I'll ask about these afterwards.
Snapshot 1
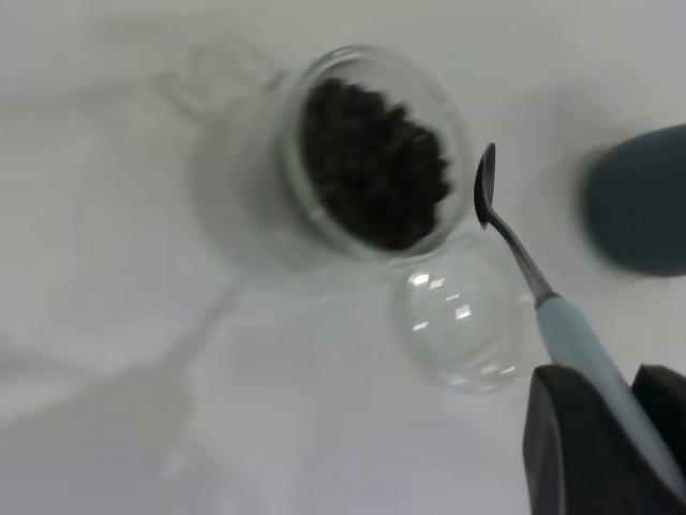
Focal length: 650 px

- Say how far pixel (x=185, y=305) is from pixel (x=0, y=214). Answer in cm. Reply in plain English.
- 8.2 centimeters
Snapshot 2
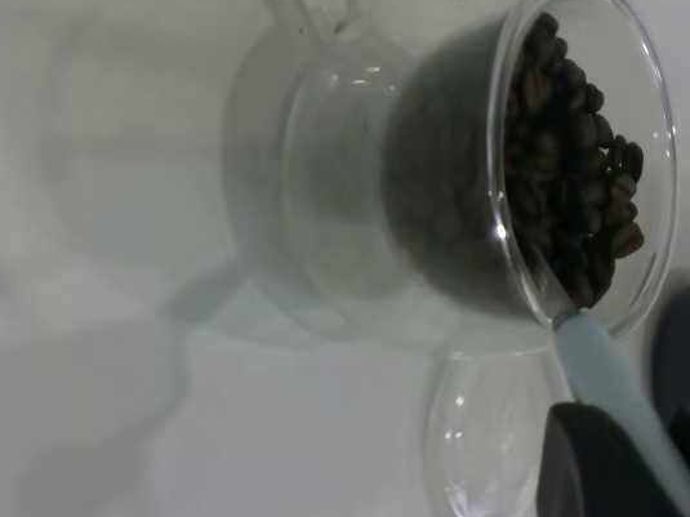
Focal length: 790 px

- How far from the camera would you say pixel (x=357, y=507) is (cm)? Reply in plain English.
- It's 25.6 centimeters away.
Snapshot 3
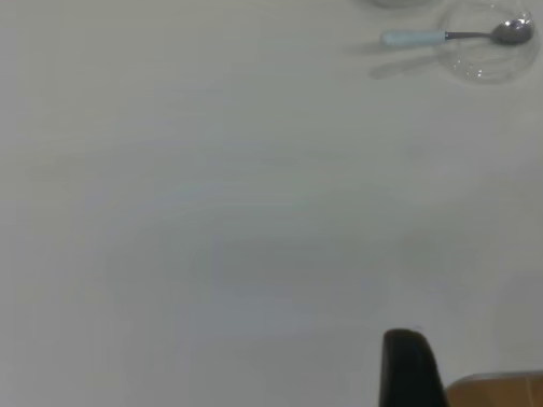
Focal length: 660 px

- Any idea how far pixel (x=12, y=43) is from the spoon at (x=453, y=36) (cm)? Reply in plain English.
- I'd say 38.8 centimeters.
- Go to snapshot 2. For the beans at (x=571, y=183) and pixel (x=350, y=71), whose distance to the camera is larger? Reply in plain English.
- Pixel (x=350, y=71), I'd say.
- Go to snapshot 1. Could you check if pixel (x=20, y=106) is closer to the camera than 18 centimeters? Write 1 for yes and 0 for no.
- 0
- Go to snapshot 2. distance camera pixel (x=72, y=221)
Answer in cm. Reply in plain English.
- 19.1 centimeters, roughly.
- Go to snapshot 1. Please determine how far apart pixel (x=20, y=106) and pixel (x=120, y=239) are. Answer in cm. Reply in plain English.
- About 6.7 centimeters.
